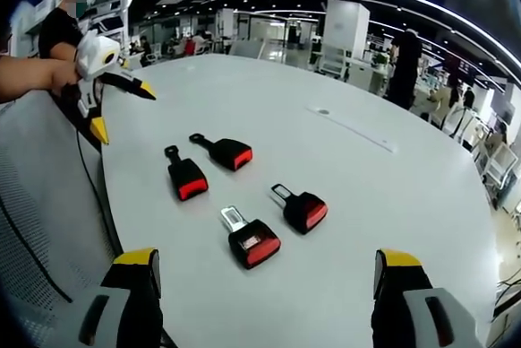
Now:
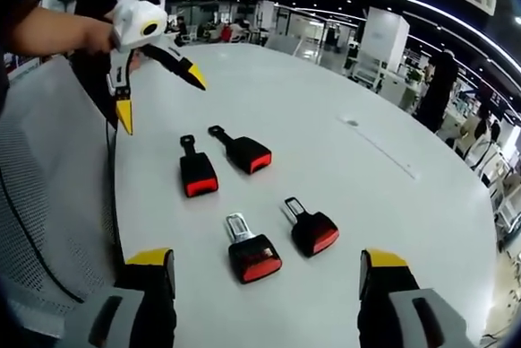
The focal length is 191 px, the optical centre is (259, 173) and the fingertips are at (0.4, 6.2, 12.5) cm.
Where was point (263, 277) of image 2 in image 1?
[265, 259]
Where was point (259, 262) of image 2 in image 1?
[259, 245]
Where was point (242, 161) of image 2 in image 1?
[225, 161]
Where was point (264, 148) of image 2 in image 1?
[244, 145]
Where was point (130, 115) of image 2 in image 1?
[104, 128]
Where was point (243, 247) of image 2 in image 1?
[241, 235]
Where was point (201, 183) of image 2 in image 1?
[192, 186]
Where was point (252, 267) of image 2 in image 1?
[253, 251]
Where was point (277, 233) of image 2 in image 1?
[270, 217]
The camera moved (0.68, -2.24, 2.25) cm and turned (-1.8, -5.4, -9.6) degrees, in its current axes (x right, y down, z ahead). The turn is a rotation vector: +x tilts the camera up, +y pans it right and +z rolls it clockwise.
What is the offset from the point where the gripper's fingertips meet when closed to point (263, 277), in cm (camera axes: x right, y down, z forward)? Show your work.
In image 1: (265, 259)
Lens distortion: too large to triangulate
Estimated depth: about 20.2 cm
Right of the camera: about 0.5 cm
Down from the camera: about 12.3 cm
Offset = (right, down, depth) - fingertips = (0.5, 12.3, 20.2) - (0.4, 6.2, 12.5) = (0.1, 6.1, 7.7) cm
Would closing now pinch that exact spot? no
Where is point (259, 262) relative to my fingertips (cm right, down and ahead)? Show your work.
In image 1: (259, 245)
Lens distortion: too large to triangulate
Estimated depth: about 19.4 cm
Right of the camera: about 0.0 cm
Down from the camera: about 9.7 cm
Offset = (right, down, depth) - fingertips = (0.0, 9.7, 19.4) - (0.4, 6.2, 12.5) = (-0.4, 3.5, 6.9) cm
Would closing now pinch that exact spot? no
